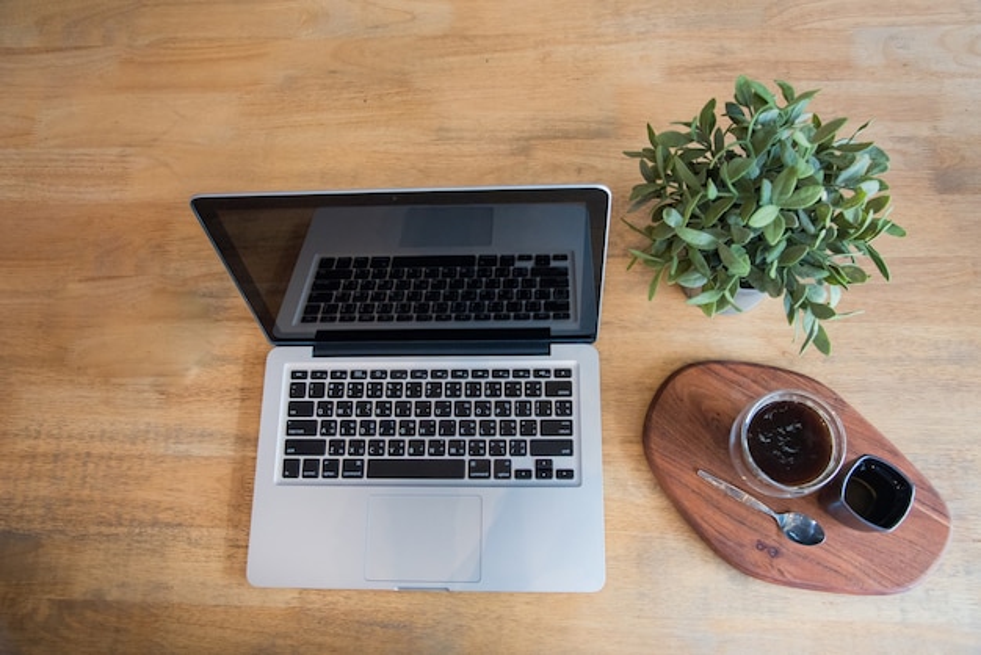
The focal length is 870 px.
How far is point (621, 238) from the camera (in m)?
0.859
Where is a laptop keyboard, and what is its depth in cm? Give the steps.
Pixel: (433, 427)
Opposite edges: (285, 427), (574, 423)
Size in pixels = √((574 - 285)² + (427 - 423)²) = 289 px
Physical size ≈ 26.7 cm
Distance from the camera = focal length × physical size / size in pixels = 870 × 26.7 / 289 = 80.4 cm
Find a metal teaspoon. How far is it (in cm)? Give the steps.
Pixel: (784, 519)
Opposite edges: (699, 472), (823, 539)
Size in pixels = √((823 - 699)² + (539 - 472)²) = 141 px
Physical size ≈ 12.2 cm
Distance from the camera = focal length × physical size / size in pixels = 870 × 12.2 / 141 = 75.3 cm
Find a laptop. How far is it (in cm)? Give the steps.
Pixel: (423, 386)
Opposite edges: (383, 191), (467, 589)
Size in pixels = √((467 - 383)² + (589 - 191)²) = 407 px
Physical size ≈ 37.1 cm
Distance from the camera = focal length × physical size / size in pixels = 870 × 37.1 / 407 = 79.3 cm
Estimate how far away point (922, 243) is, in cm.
83.7
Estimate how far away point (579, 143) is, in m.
0.895
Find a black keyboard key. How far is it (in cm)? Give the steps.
Pixel: (417, 469)
Opposite edges: (369, 469), (466, 469)
Size in pixels = 466 - 369 = 97 px
Physical size ≈ 8.9 cm
Distance from the camera = focal length × physical size / size in pixels = 870 × 8.9 / 97 = 79.8 cm
